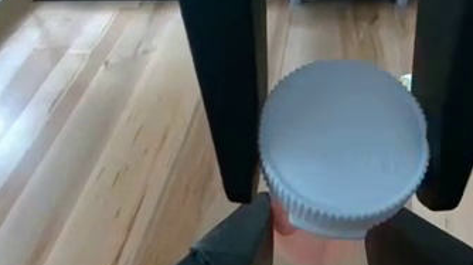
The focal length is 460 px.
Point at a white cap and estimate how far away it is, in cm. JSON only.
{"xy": [343, 125], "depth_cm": 7.4}
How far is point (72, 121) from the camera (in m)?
0.36
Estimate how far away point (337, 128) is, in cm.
7.4
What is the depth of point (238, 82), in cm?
8.7
